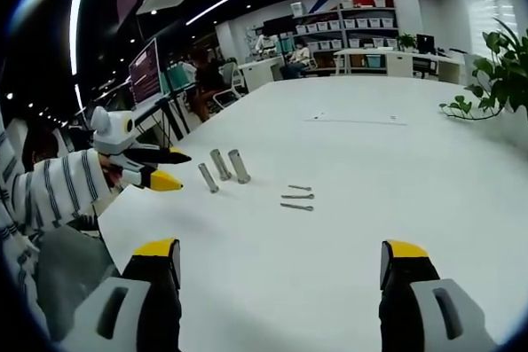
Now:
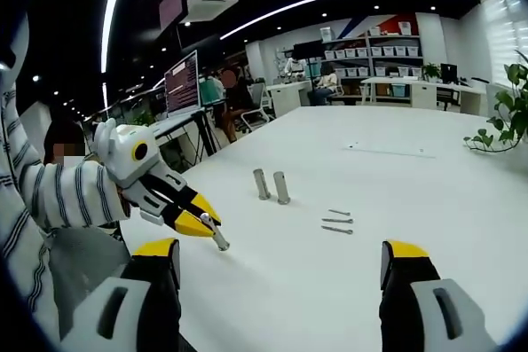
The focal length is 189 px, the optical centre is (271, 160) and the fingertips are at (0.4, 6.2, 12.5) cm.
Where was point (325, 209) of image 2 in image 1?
[285, 185]
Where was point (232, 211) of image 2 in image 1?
[193, 195]
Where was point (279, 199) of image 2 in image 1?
[239, 179]
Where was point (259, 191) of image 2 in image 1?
[219, 172]
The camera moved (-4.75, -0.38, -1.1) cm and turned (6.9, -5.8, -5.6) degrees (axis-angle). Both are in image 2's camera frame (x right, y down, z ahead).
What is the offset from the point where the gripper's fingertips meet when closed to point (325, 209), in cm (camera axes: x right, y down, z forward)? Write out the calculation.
Match in image 1: (285, 185)
Lens distortion: too large to triangulate
Depth ≈ 32.1 cm
Right of the camera ≈ 9.8 cm
Down from the camera ≈ 8.8 cm
From the fingertips = (right, down, depth) - fingertips = (9.8, 8.8, 32.1) - (0.4, 6.2, 12.5) = (9.4, 2.6, 19.6) cm
Is that point where the fingertips would close? no
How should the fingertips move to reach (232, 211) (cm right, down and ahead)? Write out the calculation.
Match in image 1: (193, 195)
Lens distortion: too large to triangulate
Depth ≈ 37.1 cm
Right of the camera ≈ -7.9 cm
Down from the camera ≈ 10.5 cm
From the fingertips = (right, down, depth) - fingertips = (-7.9, 10.5, 37.1) - (0.4, 6.2, 12.5) = (-8.3, 4.3, 24.6) cm
Is that point where the fingertips would close? no
